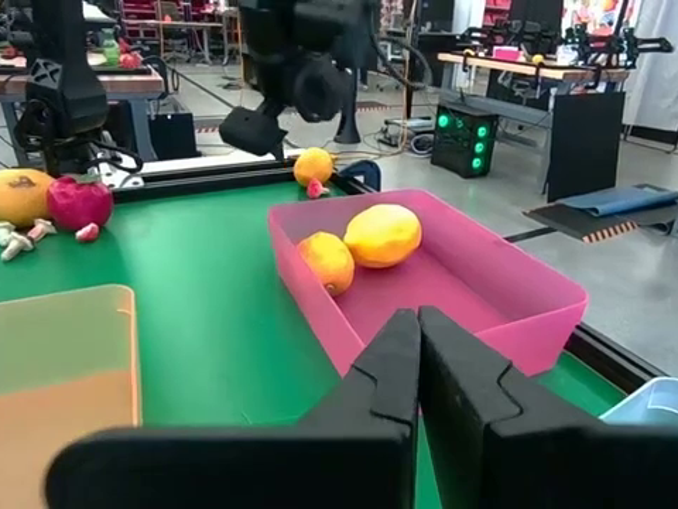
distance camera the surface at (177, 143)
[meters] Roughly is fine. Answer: around 2.31 m
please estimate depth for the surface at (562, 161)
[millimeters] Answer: around 2999 mm
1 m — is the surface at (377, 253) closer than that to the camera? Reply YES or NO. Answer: YES
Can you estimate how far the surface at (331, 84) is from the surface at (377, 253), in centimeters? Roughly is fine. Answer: around 19 cm
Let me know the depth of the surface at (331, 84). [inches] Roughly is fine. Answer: around 19 in
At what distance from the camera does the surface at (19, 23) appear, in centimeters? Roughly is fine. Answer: around 54 cm
